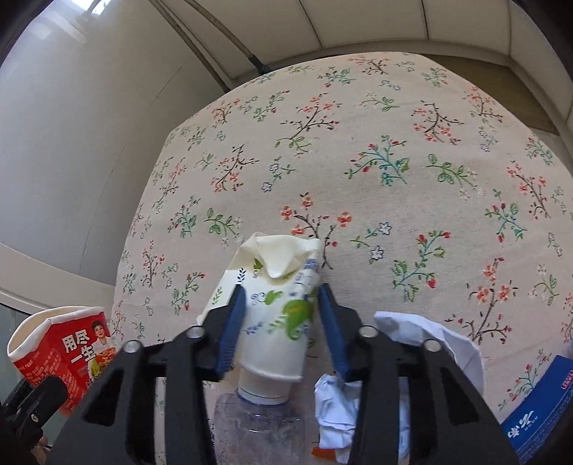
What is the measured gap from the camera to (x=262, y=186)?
0.629 feet

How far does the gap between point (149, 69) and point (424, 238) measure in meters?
0.73

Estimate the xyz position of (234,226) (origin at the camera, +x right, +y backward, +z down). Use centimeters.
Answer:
(-4.3, -19.5, -0.9)

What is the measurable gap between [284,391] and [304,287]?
0.208 ft

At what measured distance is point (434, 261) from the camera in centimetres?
11.8

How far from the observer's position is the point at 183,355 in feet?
0.21

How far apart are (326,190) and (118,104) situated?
0.56m

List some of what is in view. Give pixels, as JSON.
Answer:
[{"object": "white sheet", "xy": [441, 336]}, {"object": "clear plastic bottle", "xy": [258, 425]}, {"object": "blue box", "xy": [540, 400]}]

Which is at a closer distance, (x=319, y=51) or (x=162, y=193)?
(x=162, y=193)

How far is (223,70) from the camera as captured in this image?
70.1 centimetres

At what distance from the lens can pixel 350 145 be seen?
0.17 metres

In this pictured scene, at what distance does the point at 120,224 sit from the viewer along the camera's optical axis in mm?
405

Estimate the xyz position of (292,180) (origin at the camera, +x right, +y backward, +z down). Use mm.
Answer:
(9, -181, -47)

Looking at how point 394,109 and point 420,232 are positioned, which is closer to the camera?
point 420,232

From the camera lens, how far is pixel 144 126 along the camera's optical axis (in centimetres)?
44.3

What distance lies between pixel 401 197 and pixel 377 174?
2.6 cm

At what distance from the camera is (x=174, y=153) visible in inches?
11.93

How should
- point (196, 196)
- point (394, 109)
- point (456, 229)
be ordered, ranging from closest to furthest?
point (456, 229)
point (394, 109)
point (196, 196)
